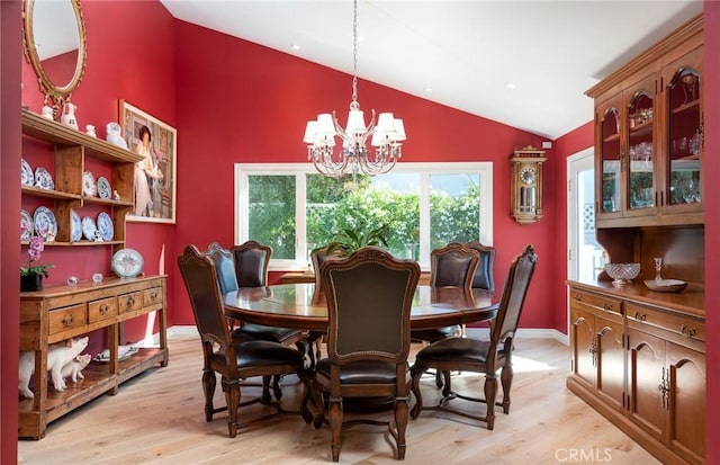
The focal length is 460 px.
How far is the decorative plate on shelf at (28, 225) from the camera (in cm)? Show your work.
Edges: (25, 209), (25, 241)
True size: about 20.9 cm
Apparent size = 241 - 209 = 32 px
Distance from the camera = focal length * true size / apparent size = 460 * 20.9 / 32 = 300.4 cm
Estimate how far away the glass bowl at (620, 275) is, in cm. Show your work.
Edges: (605, 271), (640, 271)
True size: about 23.3 cm
Apparent size = 640 - 605 = 35 px
Distance from the camera = focal length * true size / apparent size = 460 * 23.3 / 35 = 306.2 cm
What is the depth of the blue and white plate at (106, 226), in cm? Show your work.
Edges: (102, 211), (107, 241)
True size: about 25.4 cm
Apparent size = sqrt((107 - 102)^2 + (241 - 211)^2) = 30 px
Distance from the camera = focal length * true size / apparent size = 460 * 25.4 / 30 = 389.5 cm
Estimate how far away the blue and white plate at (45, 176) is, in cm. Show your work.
Edges: (44, 167), (44, 188)
True size: about 14.7 cm
Apparent size = 188 - 167 = 21 px
Distance from the camera = focal length * true size / apparent size = 460 * 14.7 / 21 = 322.0 cm
